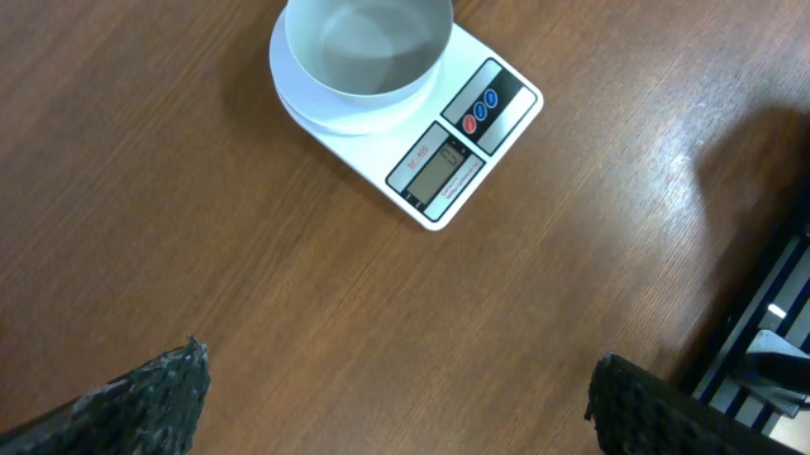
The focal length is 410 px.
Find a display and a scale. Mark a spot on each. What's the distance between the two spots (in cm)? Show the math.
Display: at (425, 185), depth ≈ 33.9 cm
Scale: at (425, 144), depth ≈ 34.1 cm
Difference across the image ≈ 3.4 cm
Depth difference = 34.1 - 33.9 = 0.2 cm
Total distance = √(difference across the image² + depth difference²) = √(3.4² + 0.2²) = 3.4 cm
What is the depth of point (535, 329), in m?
0.337
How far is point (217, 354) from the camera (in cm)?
34.4
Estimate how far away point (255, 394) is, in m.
0.338
